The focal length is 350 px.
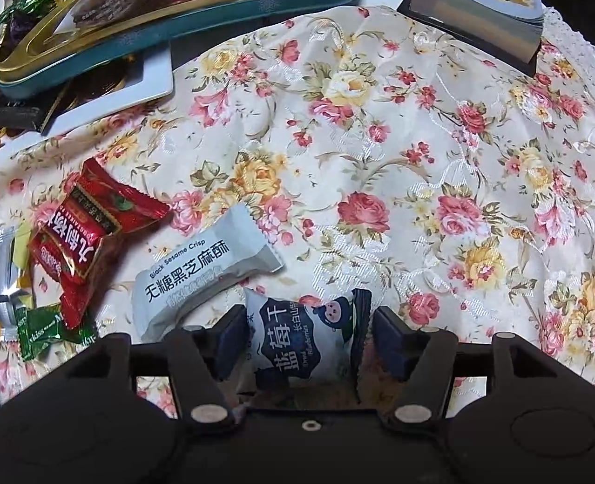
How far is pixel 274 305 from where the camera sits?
13.2 centimetres

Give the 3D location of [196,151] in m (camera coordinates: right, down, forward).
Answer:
(-0.057, -0.051, 0.186)

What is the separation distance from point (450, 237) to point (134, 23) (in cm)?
22.2

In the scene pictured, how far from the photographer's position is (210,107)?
18.9cm

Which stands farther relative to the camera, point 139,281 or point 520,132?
point 520,132

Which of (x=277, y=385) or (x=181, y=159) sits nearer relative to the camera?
(x=277, y=385)

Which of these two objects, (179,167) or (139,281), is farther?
(179,167)

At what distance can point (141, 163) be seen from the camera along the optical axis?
7.30 inches

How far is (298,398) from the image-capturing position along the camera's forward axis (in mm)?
130

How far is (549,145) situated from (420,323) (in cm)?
15.4

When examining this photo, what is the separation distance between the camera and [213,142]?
18.6cm

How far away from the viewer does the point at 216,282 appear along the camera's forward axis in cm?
14.9

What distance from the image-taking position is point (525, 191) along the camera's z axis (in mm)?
174

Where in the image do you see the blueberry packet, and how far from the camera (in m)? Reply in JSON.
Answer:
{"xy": [305, 339], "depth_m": 0.126}

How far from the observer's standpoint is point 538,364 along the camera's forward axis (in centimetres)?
6.7

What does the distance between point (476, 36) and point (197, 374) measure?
284 millimetres

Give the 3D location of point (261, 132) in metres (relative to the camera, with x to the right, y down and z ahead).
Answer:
(-0.020, -0.060, 0.184)

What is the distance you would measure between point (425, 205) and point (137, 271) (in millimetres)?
154
